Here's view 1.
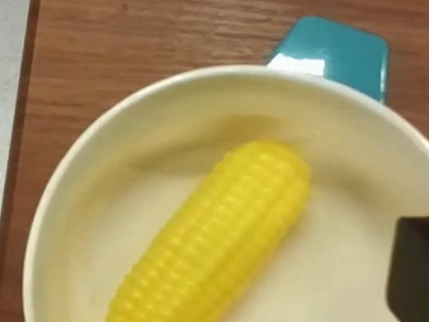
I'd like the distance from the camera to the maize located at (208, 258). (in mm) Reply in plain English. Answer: From where the picture was taken, the maize located at (208, 258) is about 234 millimetres away.
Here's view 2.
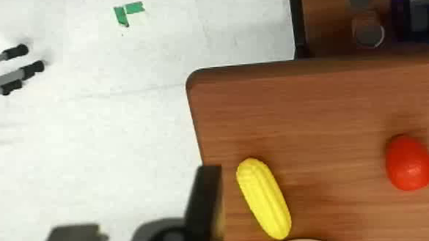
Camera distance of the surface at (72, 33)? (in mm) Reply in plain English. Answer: The camera sees the surface at (72, 33) at a depth of 1304 millimetres.
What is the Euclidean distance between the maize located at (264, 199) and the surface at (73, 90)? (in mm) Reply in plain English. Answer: The distance separating the maize located at (264, 199) and the surface at (73, 90) is roughly 987 millimetres.
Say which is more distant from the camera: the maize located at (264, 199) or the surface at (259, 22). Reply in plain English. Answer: Between the maize located at (264, 199) and the surface at (259, 22), the one lying at greater depth is the surface at (259, 22).
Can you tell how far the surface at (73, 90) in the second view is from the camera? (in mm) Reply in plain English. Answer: The range from the camera to the surface at (73, 90) in the second view is 1381 millimetres.
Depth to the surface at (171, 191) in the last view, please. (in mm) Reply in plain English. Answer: The surface at (171, 191) in the last view has a depth from the camera of 1473 millimetres.
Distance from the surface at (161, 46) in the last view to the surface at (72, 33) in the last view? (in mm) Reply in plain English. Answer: The segment joining the surface at (72, 33) in the last view and the surface at (161, 46) in the last view has a length of 210 millimetres.
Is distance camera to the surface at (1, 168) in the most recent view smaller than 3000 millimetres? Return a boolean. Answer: True
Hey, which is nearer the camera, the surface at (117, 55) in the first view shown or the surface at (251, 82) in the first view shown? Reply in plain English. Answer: Between the surface at (117, 55) in the first view shown and the surface at (251, 82) in the first view shown, the lens is nearest to the surface at (251, 82) in the first view shown.
